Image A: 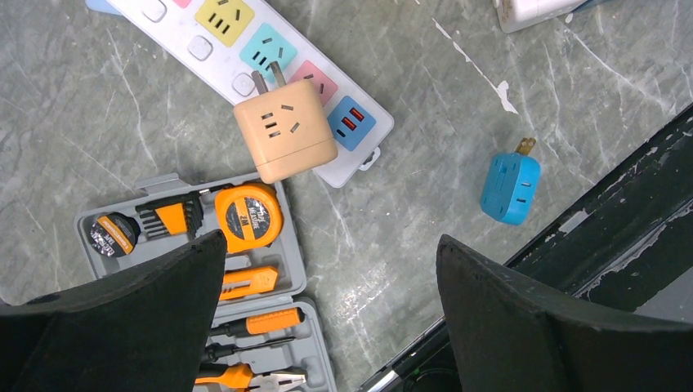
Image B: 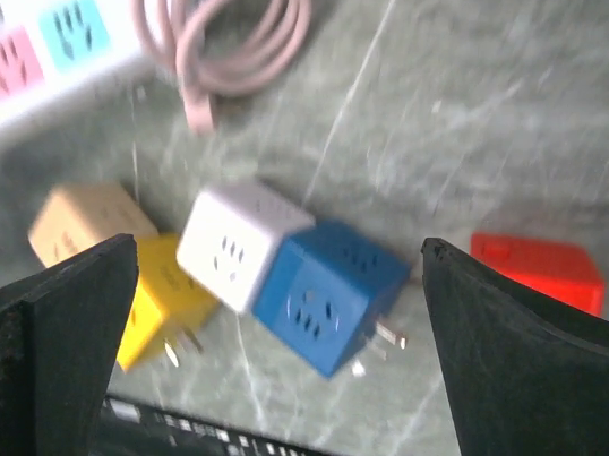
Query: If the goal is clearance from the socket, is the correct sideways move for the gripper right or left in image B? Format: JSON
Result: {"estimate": "right"}
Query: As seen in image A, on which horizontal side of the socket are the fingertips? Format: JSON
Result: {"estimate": "right"}
